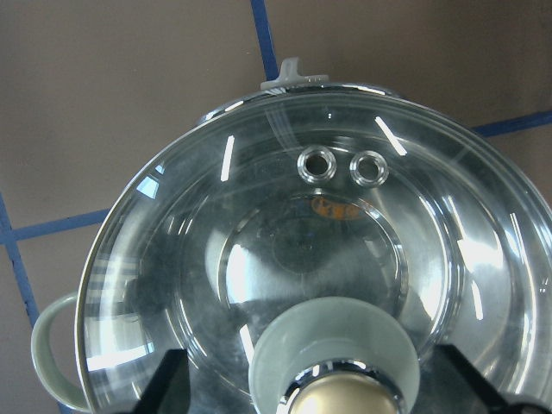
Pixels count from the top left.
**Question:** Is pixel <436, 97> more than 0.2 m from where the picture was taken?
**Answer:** Yes

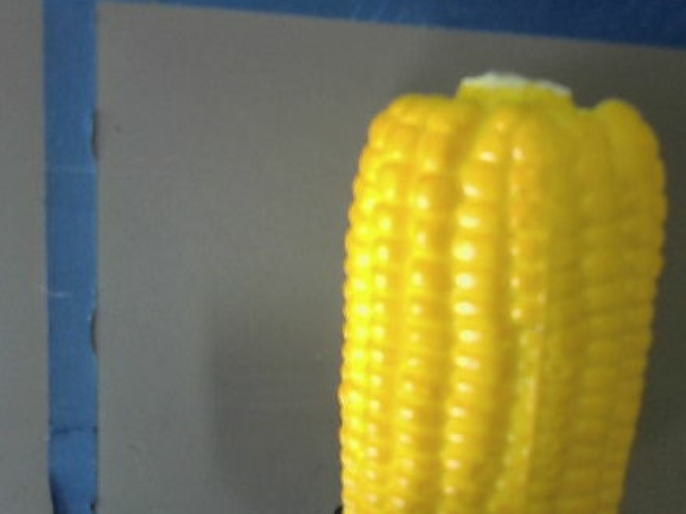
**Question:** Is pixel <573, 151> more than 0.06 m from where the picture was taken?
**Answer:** Yes

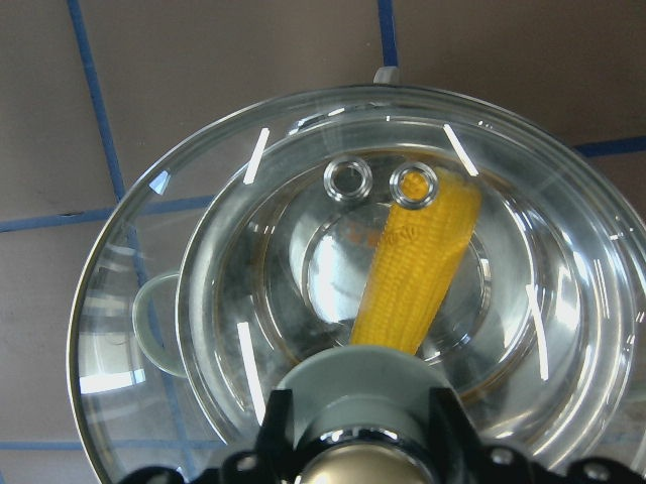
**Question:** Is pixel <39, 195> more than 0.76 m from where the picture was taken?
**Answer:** No

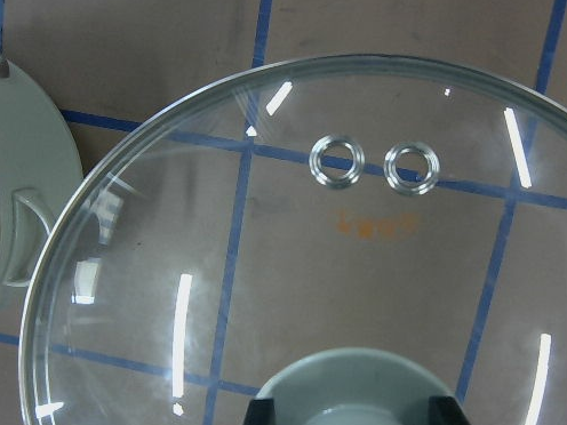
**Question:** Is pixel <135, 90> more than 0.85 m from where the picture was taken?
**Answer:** No

